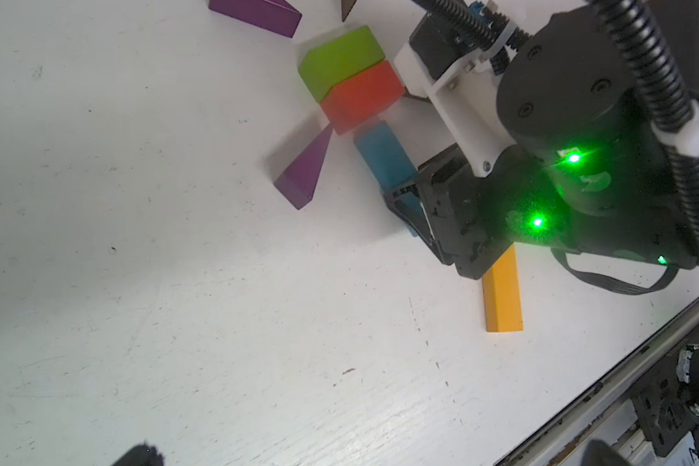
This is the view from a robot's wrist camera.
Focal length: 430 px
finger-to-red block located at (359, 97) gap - 27.0 cm
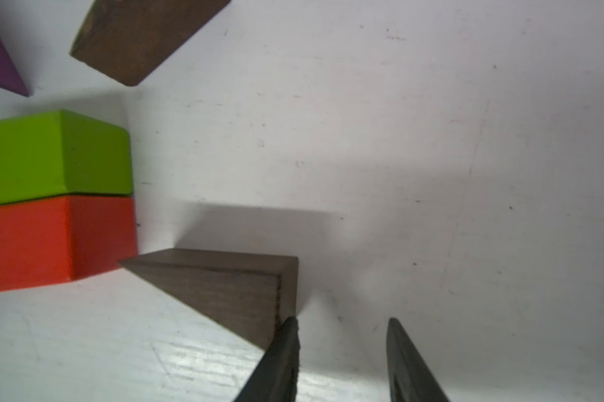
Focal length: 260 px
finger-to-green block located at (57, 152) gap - 12.0 cm
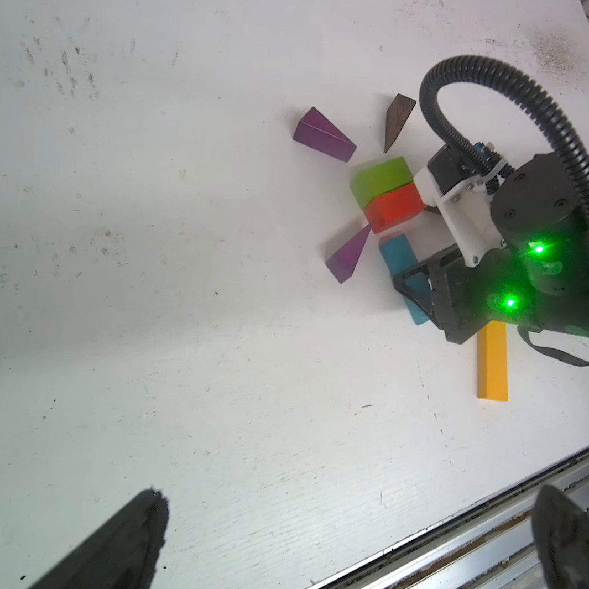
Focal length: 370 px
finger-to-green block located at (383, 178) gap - 34.4 cm
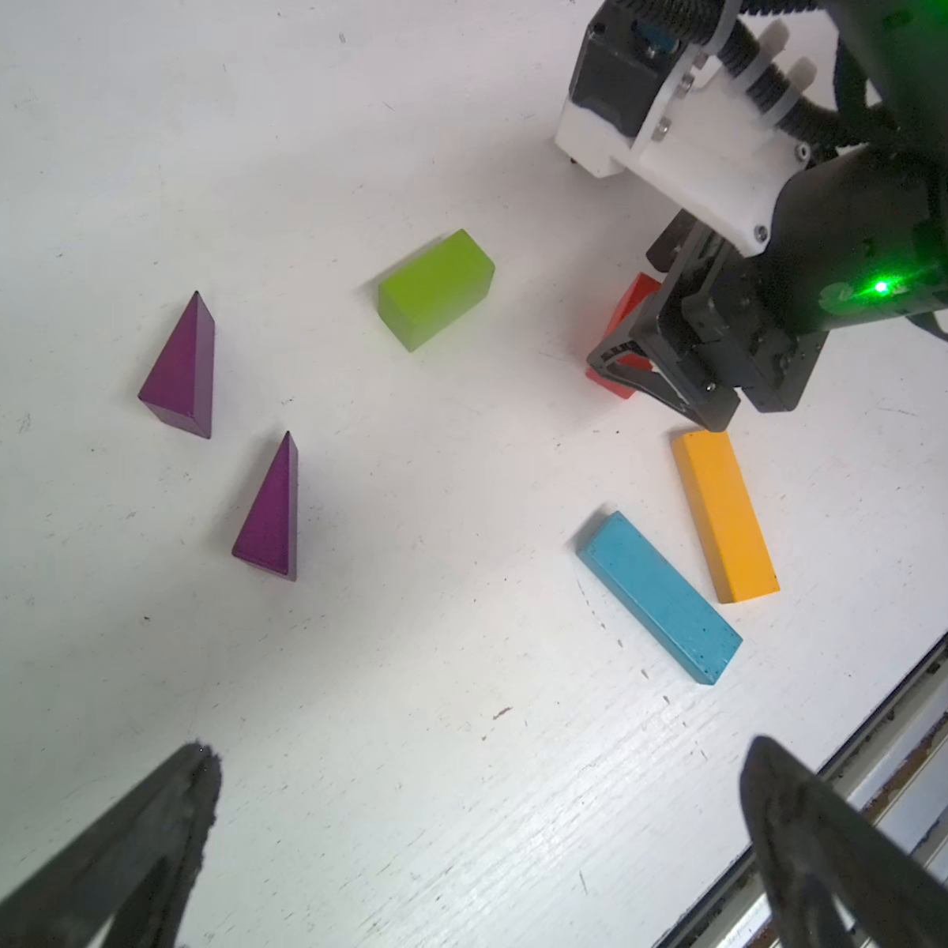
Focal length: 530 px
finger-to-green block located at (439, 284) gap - 23.8 cm
